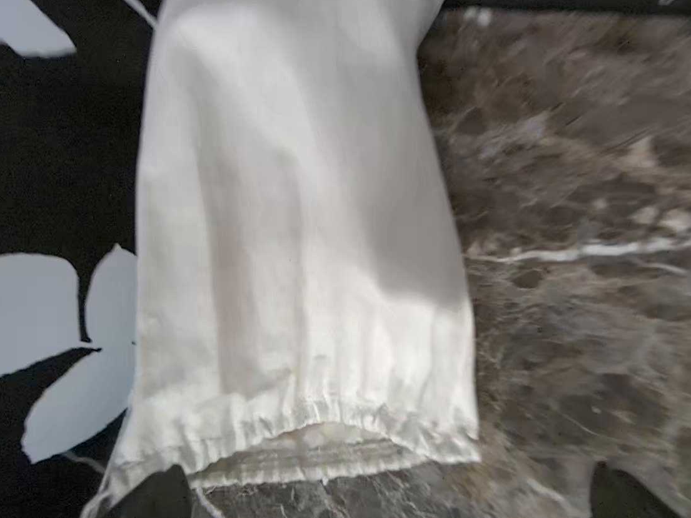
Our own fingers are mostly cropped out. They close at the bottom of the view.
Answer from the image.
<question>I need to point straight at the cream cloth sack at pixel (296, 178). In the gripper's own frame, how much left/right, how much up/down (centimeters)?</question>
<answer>Left: 4.2 cm, up: 2.7 cm.</answer>
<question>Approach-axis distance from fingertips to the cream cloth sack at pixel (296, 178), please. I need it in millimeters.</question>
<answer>Roughly 129 mm.</answer>
